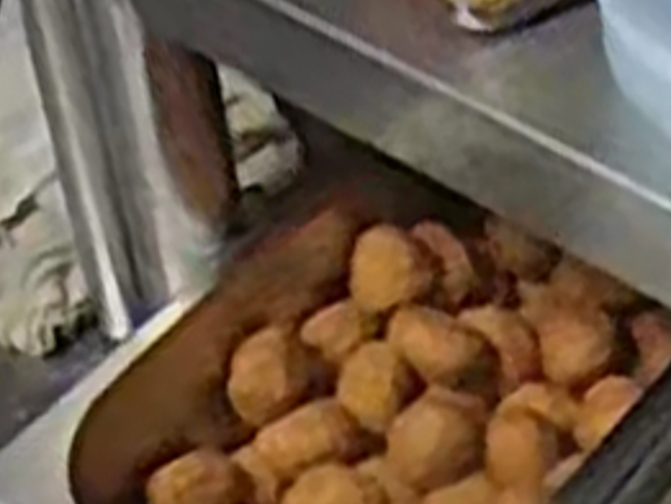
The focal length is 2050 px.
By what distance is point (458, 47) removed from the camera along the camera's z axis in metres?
0.56

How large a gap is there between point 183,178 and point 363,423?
106 millimetres

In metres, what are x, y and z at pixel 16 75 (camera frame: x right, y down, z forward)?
(-0.137, -0.077, 0.900)

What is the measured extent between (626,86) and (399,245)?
0.768ft

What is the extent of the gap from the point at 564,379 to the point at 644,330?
0.04 metres

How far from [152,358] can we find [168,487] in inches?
1.70

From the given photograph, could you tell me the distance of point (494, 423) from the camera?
708 millimetres

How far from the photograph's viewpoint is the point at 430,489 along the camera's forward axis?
0.70m

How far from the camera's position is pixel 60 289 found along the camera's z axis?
872mm

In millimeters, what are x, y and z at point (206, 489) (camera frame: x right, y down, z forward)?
(-43, 80, 701)

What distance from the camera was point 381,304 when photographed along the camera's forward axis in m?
0.76

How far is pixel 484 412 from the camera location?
735 mm

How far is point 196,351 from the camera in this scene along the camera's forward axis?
0.72 metres

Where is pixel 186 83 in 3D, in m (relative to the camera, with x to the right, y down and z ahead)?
(-0.049, -0.056, 0.683)

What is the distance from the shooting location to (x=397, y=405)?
734mm

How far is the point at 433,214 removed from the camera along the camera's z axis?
77.3cm
